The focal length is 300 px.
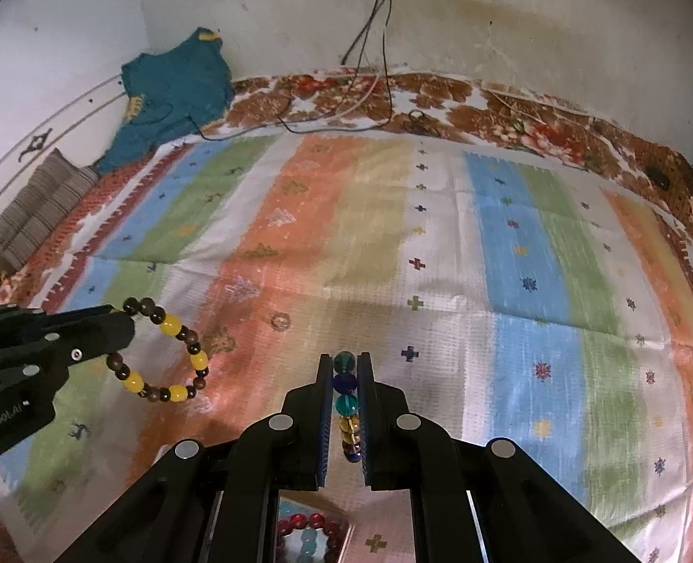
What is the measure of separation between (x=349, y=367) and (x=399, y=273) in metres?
0.227

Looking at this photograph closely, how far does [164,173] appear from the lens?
0.538m

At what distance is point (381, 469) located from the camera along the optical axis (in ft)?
0.212

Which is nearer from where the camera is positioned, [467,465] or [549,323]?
[467,465]

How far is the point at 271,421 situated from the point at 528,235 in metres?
0.420

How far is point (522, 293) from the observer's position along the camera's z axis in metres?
0.308

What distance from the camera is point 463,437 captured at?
216mm

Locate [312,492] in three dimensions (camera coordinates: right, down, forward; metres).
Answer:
(-0.028, 0.167, 0.197)

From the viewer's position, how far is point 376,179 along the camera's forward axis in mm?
458

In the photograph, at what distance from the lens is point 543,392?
233 millimetres

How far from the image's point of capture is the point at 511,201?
422 mm

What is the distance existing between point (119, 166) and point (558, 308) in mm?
971

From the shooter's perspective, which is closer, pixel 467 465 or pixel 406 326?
pixel 467 465

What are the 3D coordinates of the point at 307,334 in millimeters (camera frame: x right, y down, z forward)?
(-38, 51, 293)

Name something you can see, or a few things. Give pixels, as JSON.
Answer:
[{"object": "multicoloured bead bracelet", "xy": [346, 398]}]

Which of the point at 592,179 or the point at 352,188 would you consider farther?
the point at 592,179

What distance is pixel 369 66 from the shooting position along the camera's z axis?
0.752 m

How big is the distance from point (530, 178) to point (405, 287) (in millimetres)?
385
